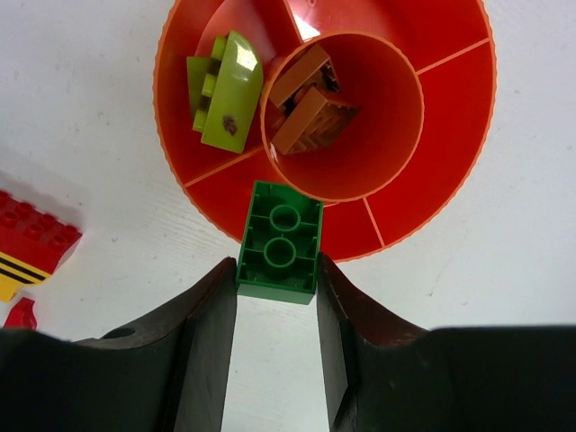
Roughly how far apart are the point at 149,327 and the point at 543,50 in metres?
0.300

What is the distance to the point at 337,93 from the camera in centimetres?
18.2

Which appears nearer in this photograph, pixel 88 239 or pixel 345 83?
pixel 345 83

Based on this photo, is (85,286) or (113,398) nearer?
(113,398)

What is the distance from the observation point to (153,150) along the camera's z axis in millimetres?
244

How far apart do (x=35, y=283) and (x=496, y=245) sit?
0.361 m

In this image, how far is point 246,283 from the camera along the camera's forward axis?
137 mm

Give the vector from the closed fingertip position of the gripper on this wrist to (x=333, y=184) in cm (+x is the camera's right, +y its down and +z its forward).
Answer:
(2.5, -3.4, 1.0)

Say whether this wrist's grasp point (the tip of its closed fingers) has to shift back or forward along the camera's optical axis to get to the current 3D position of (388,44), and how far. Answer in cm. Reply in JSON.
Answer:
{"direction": "back", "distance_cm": 2.6}

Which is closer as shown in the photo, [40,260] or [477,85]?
[477,85]

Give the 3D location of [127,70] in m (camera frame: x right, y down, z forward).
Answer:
(-0.103, -0.094, 0.223)

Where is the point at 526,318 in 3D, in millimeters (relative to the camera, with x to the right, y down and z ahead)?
(231, 97, 344)

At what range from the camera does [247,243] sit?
145 mm

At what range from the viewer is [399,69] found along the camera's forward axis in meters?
0.133

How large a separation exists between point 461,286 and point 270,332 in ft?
0.581

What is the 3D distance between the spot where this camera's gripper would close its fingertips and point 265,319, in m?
0.179

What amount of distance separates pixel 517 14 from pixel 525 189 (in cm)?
13.0

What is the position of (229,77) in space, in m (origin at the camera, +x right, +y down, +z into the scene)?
(-0.025, -0.059, 0.148)

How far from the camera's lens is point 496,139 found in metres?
0.267

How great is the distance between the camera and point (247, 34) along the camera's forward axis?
21.8cm

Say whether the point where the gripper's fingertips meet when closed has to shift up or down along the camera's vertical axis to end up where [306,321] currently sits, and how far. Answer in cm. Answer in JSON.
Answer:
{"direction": "down", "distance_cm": 7.3}

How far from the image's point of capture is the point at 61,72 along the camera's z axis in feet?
0.721

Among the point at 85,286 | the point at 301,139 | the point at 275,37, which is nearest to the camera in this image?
the point at 301,139

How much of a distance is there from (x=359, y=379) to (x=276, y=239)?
9.1cm

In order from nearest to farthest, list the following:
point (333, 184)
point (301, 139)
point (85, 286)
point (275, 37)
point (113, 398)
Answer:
1. point (113, 398)
2. point (333, 184)
3. point (301, 139)
4. point (275, 37)
5. point (85, 286)

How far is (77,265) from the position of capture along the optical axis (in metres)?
0.274

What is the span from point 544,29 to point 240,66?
0.223 m
